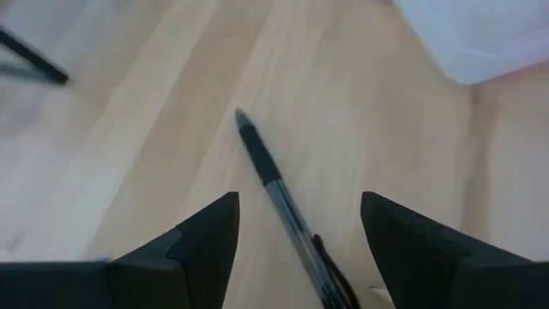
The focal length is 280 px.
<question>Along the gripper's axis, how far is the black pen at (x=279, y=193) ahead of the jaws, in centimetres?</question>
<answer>3.3</answer>
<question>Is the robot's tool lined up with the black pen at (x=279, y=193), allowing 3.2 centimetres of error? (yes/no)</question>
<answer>yes</answer>
